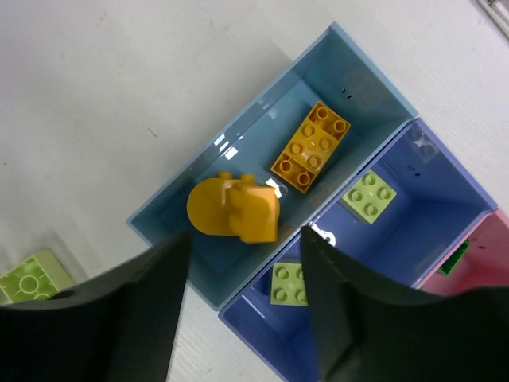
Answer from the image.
On which side should I place a label so it stays clear of the pink bin at (483, 267), right or left?
left
Which side should I shove the pink bin at (483, 267) from, left or right, so it slides out of the frame across the more distant side edge?
right
